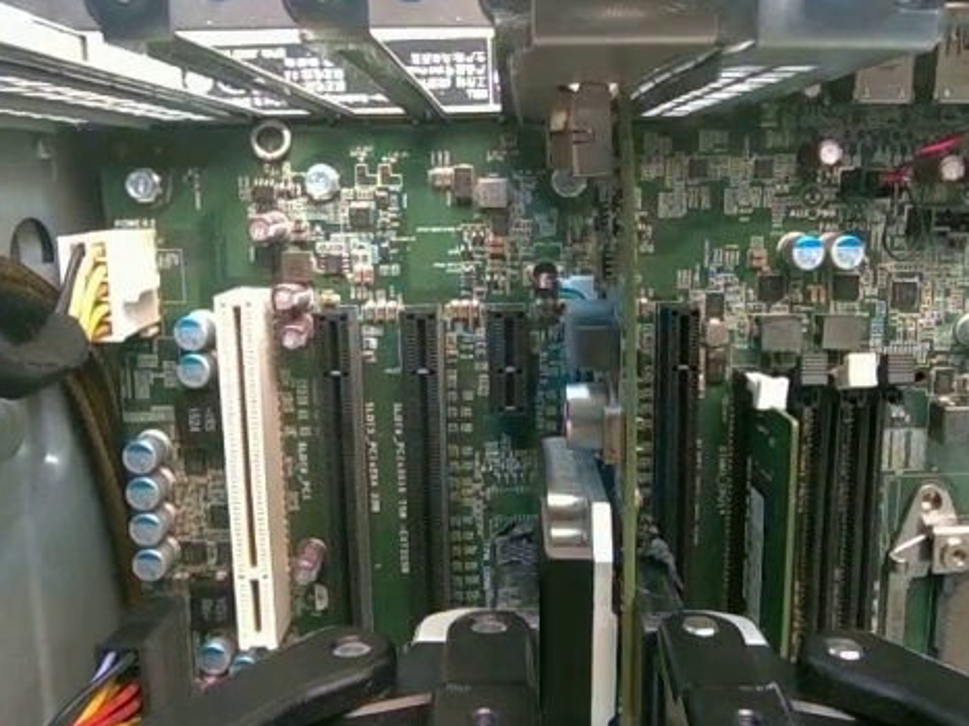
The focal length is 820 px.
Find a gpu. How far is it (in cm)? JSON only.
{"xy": [575, 602], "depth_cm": 13.3}
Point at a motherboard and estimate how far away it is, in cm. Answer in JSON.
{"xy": [874, 318], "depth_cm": 20.2}
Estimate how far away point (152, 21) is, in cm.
8.4
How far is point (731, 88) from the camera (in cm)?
12.8
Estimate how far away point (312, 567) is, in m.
0.198
